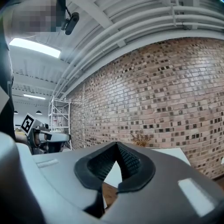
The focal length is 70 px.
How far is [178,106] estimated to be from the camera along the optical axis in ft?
1.748

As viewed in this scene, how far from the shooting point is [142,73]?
31.83 inches

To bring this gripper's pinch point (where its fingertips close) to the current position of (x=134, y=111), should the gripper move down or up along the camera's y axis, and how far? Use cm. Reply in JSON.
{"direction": "up", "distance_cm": 5.8}

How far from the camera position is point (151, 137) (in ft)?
2.287

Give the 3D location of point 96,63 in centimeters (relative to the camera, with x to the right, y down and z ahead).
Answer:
(-41.3, -126.9, 147.9)

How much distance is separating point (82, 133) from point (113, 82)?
142.6 cm

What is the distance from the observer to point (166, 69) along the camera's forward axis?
1.988ft

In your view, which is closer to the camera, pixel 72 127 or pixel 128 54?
pixel 128 54

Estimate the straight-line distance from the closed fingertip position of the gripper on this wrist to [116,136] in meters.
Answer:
0.948

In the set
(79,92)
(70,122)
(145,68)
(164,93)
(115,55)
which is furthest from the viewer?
(70,122)

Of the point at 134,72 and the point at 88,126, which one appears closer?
the point at 134,72

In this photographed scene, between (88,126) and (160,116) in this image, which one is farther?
(88,126)

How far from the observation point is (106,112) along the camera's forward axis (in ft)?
3.736

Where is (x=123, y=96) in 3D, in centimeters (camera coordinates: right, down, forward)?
(17.3, -23.5, 96.8)

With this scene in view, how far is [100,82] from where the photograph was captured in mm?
1317

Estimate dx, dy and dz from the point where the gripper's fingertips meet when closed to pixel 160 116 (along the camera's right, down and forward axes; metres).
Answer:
(0.559, 0.007, 0.549)

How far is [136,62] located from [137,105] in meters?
0.716

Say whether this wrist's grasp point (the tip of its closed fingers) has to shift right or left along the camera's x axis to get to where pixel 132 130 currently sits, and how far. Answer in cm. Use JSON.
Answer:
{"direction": "right", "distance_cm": 27.7}

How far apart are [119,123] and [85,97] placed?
1137mm

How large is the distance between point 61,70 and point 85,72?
0.742m

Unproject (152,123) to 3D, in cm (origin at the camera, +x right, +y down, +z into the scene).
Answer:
(48.7, 14.2, 70.2)

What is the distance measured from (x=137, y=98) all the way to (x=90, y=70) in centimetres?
156.1

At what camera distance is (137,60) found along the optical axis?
85.9 cm

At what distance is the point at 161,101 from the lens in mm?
655

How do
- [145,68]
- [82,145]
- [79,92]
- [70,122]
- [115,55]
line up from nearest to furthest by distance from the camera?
[145,68] < [115,55] < [82,145] < [79,92] < [70,122]

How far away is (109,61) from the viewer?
121.9 centimetres

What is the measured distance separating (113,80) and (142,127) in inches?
35.93
